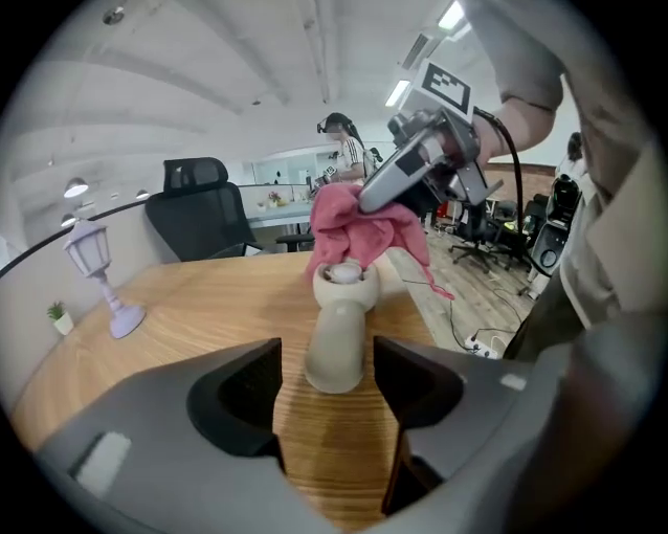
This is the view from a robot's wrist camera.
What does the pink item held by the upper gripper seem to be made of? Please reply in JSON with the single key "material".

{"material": "fabric"}

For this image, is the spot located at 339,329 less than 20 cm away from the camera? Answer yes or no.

Yes.

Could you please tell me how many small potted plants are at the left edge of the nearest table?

There is one small potted plant at the left edge of the table.

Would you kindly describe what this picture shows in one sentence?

A wide-angle view past two dark gripper jaws shows a wooden table with a pale rounded object, a lavender lamp-shaped item and a small plant, while a person uses another gripper device to hold a pink cloth in a room with office chairs and another person in the background.

